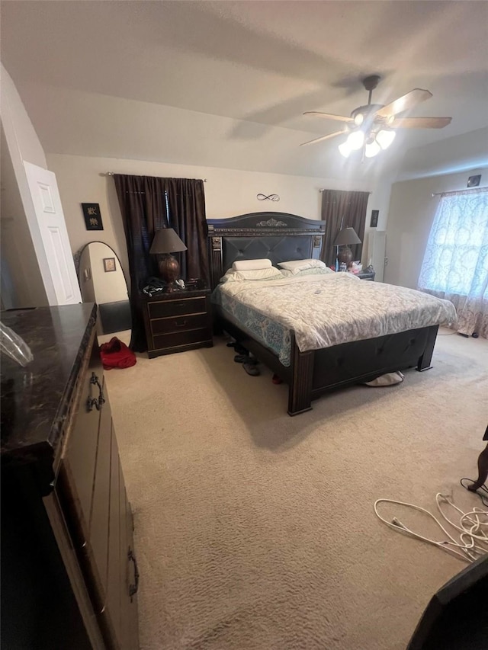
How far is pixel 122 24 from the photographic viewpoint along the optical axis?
157cm

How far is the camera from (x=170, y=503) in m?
1.47

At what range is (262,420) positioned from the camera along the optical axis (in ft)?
6.79

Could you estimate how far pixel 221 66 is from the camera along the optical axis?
193 cm

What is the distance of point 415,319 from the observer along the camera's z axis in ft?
7.80

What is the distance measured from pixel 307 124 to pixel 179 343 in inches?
111

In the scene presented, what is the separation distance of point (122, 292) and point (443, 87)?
3687 mm

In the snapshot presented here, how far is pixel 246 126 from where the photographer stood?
286 cm

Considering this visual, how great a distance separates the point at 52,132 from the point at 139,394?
2616 mm

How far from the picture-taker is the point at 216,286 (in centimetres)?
363

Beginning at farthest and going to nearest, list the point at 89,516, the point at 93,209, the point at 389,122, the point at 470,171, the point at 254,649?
the point at 470,171, the point at 93,209, the point at 389,122, the point at 254,649, the point at 89,516

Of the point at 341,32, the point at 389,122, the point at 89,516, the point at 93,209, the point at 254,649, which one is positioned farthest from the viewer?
the point at 93,209

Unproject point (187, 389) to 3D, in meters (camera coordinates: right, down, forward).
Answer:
(-0.52, 0.59, 2.49)

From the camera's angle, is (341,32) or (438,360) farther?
(438,360)

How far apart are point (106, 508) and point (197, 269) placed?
120 inches

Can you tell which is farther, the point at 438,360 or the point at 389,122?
the point at 438,360

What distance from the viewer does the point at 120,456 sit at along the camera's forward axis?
5.84 ft

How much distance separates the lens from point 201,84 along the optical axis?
214 cm

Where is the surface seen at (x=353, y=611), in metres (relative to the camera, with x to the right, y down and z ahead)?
(0.43, 1.13, 1.06)

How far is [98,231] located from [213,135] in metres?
1.68

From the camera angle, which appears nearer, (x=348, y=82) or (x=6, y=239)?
(x=6, y=239)

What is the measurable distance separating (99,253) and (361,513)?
11.1 ft

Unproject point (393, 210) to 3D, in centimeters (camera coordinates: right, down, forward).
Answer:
(259, -198, 466)
